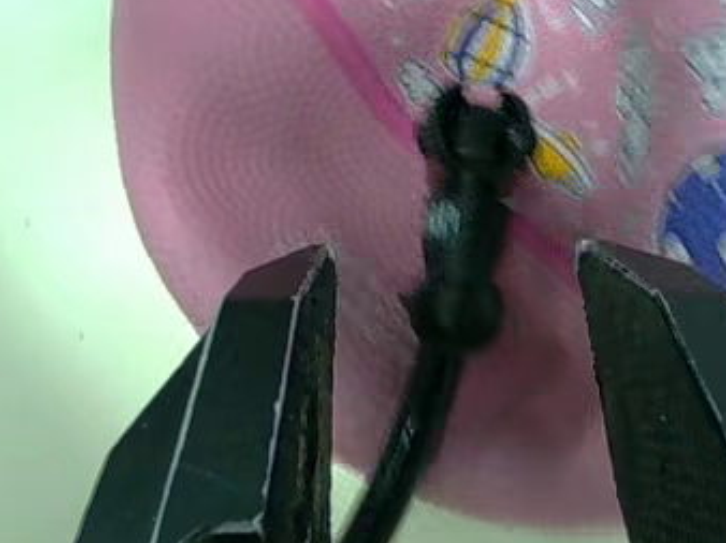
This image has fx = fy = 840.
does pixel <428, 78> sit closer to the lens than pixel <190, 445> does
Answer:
No
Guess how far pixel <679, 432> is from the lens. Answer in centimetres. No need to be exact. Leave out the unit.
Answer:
7
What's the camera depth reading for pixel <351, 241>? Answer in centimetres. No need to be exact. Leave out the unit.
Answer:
15
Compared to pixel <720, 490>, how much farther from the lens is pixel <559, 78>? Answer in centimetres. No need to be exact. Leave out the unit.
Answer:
7
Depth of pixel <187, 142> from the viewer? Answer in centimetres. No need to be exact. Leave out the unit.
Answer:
15
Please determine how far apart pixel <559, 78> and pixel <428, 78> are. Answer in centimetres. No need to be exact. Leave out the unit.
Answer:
2
